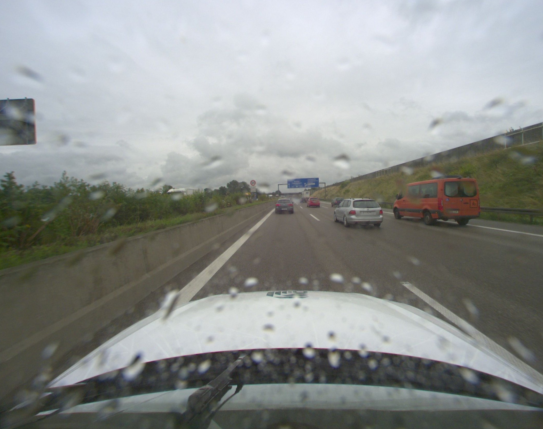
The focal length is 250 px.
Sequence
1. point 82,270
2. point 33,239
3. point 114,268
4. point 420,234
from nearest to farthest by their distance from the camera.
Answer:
1. point 82,270
2. point 114,268
3. point 33,239
4. point 420,234

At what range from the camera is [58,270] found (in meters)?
2.80

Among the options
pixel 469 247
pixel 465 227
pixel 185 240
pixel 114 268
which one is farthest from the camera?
pixel 465 227

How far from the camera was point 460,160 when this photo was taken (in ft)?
103

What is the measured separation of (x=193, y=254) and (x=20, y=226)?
9.72ft

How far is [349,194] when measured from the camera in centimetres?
7395

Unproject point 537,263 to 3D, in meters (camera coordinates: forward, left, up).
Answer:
(5.25, -5.78, -1.04)

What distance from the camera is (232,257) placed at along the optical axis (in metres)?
6.58

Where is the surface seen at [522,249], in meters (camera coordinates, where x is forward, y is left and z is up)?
(6.65, -6.92, -0.94)

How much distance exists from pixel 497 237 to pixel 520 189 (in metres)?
15.0

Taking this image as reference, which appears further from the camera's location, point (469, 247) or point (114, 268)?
point (469, 247)

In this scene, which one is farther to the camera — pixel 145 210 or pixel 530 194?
pixel 530 194

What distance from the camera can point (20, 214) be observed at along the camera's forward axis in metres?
4.20

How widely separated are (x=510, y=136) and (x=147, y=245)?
37.5 metres

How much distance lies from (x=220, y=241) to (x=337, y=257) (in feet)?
13.1

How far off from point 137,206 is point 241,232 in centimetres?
482

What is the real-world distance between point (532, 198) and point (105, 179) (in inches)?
946

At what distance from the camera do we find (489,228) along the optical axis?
10990mm

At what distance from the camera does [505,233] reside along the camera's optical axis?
373 inches

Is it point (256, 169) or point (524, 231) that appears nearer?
point (524, 231)

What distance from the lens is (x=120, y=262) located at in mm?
3673

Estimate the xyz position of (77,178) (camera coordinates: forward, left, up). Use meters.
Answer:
(5.42, 4.05, 0.75)

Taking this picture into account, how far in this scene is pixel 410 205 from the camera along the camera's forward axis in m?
14.4
